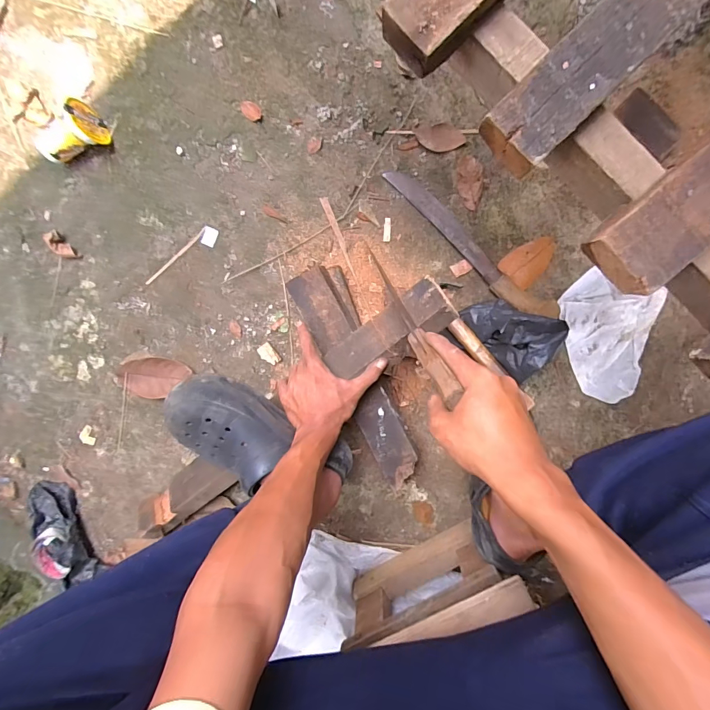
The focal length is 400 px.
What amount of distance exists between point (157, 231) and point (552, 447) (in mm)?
777

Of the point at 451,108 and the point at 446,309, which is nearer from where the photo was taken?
the point at 446,309

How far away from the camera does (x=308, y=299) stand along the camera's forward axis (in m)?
0.60

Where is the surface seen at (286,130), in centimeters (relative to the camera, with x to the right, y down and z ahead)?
(-11.2, -36.8, 65.0)

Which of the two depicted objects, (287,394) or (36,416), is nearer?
(287,394)

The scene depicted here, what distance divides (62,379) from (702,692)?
2.957 ft

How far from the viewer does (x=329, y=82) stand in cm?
63.6

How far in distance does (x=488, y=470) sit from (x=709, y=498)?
0.18 m

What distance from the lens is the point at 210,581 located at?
307mm

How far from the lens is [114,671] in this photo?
0.881 ft

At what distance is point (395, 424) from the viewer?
1.978 feet

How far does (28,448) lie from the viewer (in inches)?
30.53

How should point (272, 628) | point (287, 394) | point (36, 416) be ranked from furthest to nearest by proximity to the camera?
1. point (36, 416)
2. point (287, 394)
3. point (272, 628)

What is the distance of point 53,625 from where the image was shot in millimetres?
274

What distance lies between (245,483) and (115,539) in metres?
0.45

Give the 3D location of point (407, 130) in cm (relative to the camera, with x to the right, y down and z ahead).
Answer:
(8.5, -36.1, 63.7)

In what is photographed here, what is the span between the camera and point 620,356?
0.66 m

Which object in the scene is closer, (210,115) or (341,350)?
(341,350)

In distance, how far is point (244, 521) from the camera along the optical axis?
14.20 inches

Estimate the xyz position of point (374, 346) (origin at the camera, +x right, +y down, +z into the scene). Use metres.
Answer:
(0.026, -0.011, 0.531)

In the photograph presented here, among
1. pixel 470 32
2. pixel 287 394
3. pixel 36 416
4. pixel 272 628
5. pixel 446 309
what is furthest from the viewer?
pixel 36 416

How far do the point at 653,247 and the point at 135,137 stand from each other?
755 millimetres

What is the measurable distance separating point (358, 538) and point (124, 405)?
494 mm
